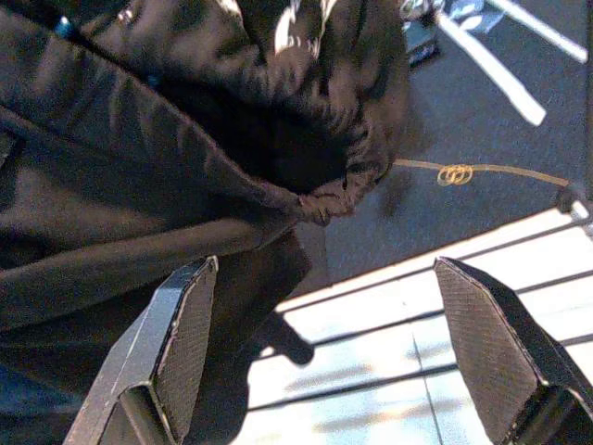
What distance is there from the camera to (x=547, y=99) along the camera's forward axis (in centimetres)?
98.3

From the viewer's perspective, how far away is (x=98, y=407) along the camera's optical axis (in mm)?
64

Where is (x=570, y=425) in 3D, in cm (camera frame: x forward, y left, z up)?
(6.6, -4.9, -3.7)

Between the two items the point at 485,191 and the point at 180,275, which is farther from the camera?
the point at 485,191

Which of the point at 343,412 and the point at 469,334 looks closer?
the point at 469,334

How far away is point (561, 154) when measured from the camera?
2.880 ft

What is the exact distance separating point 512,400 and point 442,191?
1.02 m

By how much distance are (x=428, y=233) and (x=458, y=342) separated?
922 mm

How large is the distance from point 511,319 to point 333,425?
2.884 ft

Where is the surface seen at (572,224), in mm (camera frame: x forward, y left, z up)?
(780, -584, -13)

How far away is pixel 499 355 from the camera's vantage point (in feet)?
0.26

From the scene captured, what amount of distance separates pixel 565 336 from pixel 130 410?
0.83 meters

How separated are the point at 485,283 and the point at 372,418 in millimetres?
835

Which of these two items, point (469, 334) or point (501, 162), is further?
point (501, 162)

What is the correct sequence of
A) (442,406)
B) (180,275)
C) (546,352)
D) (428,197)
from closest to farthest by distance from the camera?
(546,352)
(180,275)
(442,406)
(428,197)

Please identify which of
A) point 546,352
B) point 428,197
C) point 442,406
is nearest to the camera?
point 546,352

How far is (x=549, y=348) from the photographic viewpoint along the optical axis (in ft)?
0.23

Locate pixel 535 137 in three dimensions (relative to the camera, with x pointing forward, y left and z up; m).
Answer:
(0.942, -0.611, 0.205)

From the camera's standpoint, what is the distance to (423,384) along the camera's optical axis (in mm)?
782

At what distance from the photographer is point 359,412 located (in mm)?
823

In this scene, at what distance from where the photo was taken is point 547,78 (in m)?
1.02

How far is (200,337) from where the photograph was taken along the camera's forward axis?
91mm
